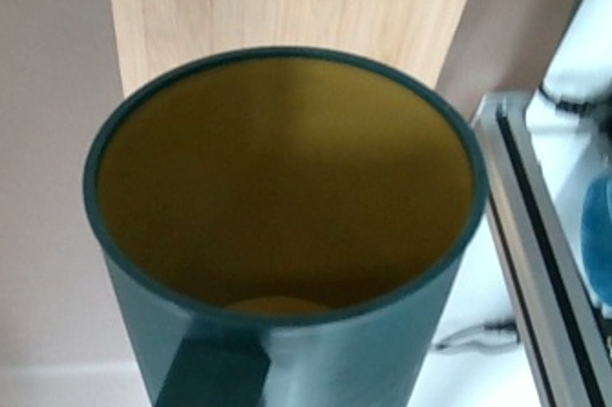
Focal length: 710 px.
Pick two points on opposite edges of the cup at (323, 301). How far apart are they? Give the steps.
Actual size ≈ 6.4 cm
Endpoints: (130, 339), (453, 276)
Apparent size = √((453 - 130)² + (339 - 276)²) = 329 px
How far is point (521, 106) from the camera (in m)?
0.579
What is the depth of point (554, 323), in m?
0.486
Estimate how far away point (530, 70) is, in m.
0.555
